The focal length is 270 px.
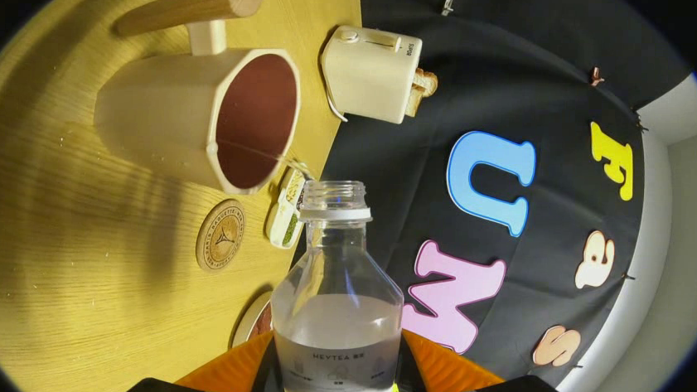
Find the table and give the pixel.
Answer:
(55, 242)

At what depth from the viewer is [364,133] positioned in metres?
0.777

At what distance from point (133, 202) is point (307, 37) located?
0.361m

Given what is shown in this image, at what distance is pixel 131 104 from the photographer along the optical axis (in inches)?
3.45

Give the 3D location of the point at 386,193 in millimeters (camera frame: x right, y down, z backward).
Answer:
(106, -9, -748)

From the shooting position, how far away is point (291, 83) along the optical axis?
13.4 centimetres

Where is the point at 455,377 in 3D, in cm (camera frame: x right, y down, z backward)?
(4.3, 8.1, -7.8)

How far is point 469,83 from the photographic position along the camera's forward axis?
79.8 centimetres

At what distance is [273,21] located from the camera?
0.801 feet

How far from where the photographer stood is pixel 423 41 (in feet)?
2.727

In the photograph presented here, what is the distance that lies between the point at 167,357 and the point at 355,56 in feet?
1.773

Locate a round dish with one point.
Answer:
(251, 321)

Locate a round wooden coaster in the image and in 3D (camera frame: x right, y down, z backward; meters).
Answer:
(220, 234), at (-0.130, 0.043, -0.252)

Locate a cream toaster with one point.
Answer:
[371,73]

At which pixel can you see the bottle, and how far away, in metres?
(337, 324), 0.093 metres

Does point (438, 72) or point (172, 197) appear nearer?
point (172, 197)

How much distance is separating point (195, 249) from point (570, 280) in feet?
3.594

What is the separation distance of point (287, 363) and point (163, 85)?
0.473 ft

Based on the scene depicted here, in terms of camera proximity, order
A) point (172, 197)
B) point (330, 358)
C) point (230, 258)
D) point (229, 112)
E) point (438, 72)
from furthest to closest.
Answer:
point (438, 72) > point (230, 258) > point (172, 197) > point (229, 112) > point (330, 358)

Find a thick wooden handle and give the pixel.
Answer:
(191, 8)

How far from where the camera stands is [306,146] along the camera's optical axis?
49.0 centimetres

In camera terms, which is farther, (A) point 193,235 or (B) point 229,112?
(A) point 193,235

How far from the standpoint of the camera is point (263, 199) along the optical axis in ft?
1.167
